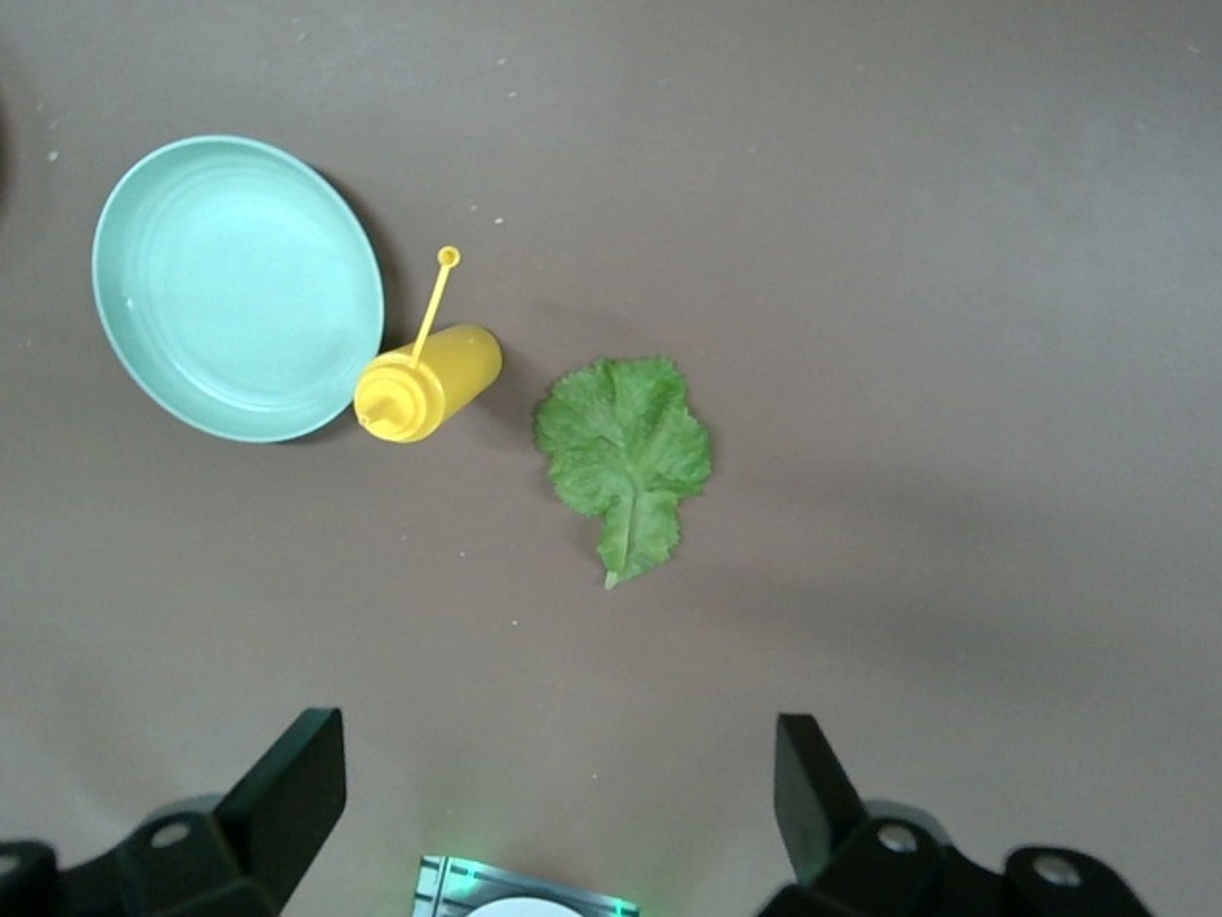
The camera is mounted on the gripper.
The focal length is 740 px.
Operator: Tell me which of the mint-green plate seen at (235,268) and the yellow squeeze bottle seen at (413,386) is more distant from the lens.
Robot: the mint-green plate
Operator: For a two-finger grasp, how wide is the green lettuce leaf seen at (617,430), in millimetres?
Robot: 110 mm
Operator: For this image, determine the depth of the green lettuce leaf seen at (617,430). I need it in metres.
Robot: It's roughly 0.511 m from the lens.
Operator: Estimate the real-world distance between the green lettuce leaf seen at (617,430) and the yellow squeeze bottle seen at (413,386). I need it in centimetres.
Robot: Around 17.7 cm.
